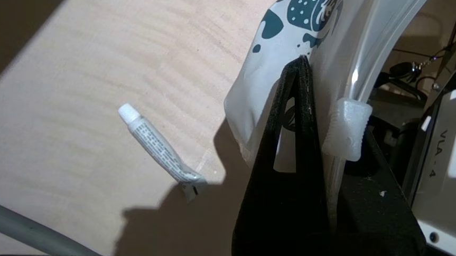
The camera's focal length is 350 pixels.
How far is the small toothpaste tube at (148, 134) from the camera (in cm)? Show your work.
Physical size ~ 7.0 cm
Endpoints: (122, 105), (196, 188)
Size in pixels = sqrt((196 - 122)**2 + (188 - 105)**2) = 111 px
Distance from the camera = focal length * physical size / size in pixels = 350 * 7.0 / 111 = 22.1 cm
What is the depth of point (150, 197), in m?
0.212
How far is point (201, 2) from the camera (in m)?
0.257
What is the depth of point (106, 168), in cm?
21.1
